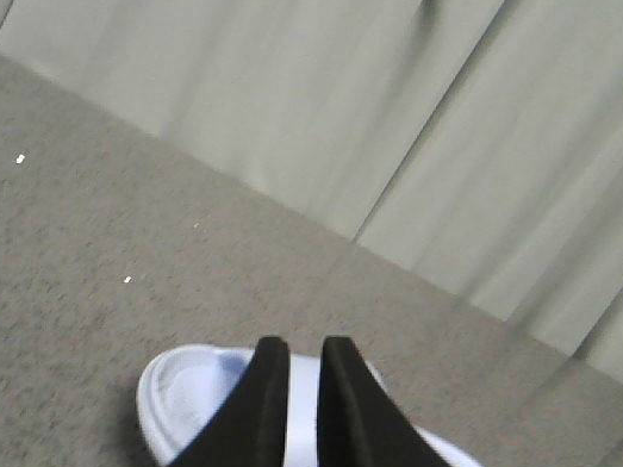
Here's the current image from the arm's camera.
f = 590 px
- left or right of the gripper, the slipper @ (184, 385)?
= left
- Find the gripper-frame vertical offset from the pointing axis to the slipper @ (184, 385). Measure in m. Count up as positive.
= -0.112
- What is the depth gap between the gripper fingertips and the slipper @ (184, 385), along the approach direction only? Measure in m.
= 0.149
